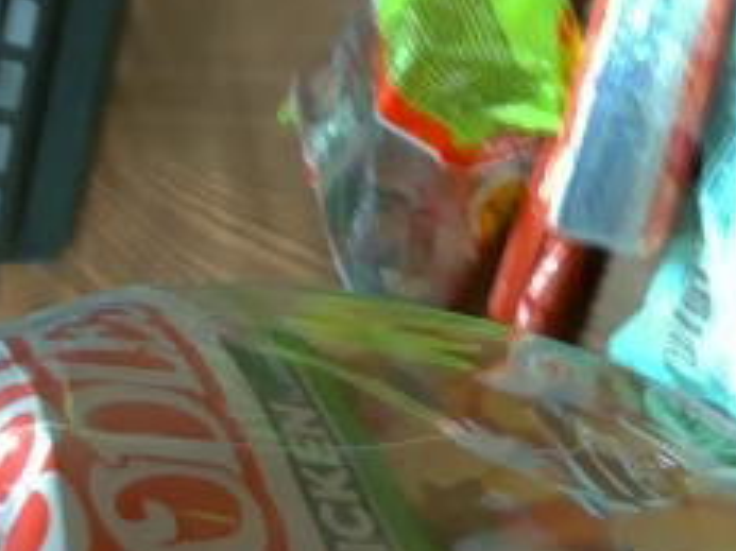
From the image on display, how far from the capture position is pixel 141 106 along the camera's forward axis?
576 mm

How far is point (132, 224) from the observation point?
565 mm

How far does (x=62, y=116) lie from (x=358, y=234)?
0.352 metres

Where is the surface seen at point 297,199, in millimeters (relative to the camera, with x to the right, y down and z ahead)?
(-28, -32, 430)

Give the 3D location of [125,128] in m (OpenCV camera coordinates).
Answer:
(-0.133, -0.082, 0.589)

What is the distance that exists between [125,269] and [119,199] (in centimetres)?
4.4

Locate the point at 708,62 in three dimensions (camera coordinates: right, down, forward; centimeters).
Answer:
(7.7, -4.8, 22.5)

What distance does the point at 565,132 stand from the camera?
0.793 ft

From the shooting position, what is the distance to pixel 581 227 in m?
0.236

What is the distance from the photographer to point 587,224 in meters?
0.235

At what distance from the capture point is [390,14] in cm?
30.8

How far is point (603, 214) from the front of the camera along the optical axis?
0.768 ft

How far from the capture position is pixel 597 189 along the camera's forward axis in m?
0.234

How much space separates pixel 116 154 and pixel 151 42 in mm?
66

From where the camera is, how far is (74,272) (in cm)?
62.7
